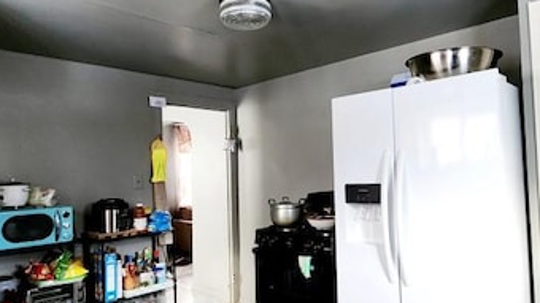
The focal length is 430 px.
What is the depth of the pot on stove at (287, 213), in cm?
329.9
